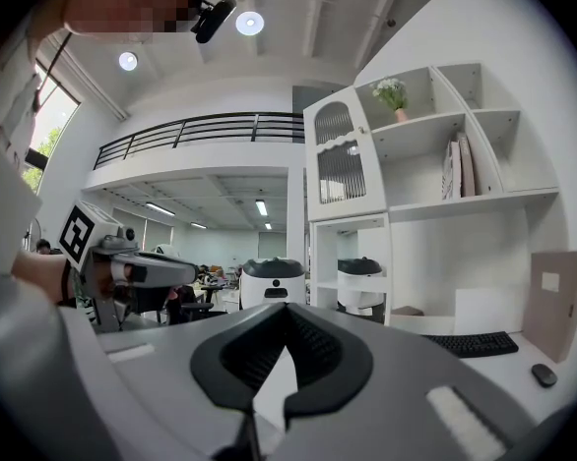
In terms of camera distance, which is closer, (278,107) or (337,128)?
(337,128)

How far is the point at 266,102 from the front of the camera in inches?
94.37

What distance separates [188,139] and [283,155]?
6.400ft

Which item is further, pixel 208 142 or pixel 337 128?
pixel 208 142

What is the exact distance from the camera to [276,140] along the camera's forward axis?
2291 mm

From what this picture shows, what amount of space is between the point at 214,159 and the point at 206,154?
19.4 cm

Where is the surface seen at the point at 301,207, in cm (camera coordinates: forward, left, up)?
(197.4, -17.9, 30.5)

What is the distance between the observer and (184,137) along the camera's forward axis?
2265mm

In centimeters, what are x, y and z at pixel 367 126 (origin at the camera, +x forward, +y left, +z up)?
(46.5, -30.4, 40.1)

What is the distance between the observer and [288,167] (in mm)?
2024

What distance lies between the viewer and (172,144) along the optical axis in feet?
7.43

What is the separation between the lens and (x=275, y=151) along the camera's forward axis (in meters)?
2.04

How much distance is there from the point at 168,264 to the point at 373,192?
54.0cm

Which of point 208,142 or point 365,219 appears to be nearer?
point 365,219

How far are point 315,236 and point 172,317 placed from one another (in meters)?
1.35

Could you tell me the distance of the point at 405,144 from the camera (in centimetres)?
48.1

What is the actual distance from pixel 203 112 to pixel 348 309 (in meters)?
3.83

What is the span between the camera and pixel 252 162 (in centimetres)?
203.3

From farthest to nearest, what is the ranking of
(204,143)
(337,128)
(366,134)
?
(204,143), (337,128), (366,134)

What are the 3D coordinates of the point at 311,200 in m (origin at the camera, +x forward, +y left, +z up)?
(0.597, -0.095, 0.125)

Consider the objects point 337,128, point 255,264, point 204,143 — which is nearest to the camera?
point 337,128

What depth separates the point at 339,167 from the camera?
0.54 m

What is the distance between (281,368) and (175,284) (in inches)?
17.93
